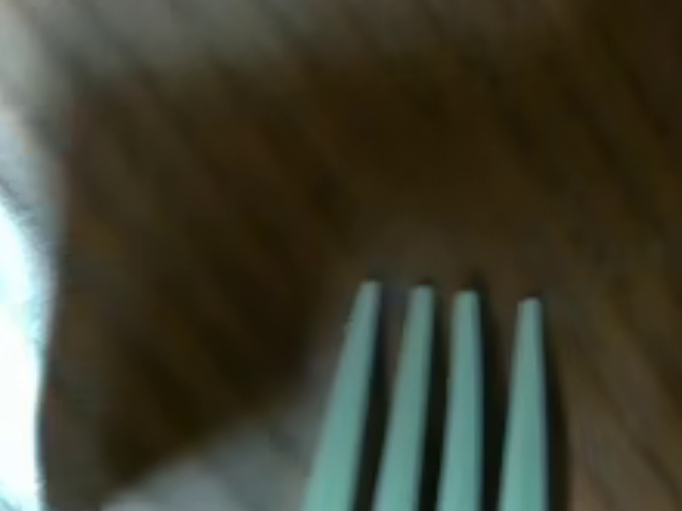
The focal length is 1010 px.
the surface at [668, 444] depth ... 4 inches
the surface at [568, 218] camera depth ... 4 inches
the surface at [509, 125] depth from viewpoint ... 4 inches
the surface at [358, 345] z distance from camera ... 4 inches
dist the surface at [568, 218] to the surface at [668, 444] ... 1 inch
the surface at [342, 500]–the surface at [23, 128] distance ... 2 inches
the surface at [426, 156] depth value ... 4 inches
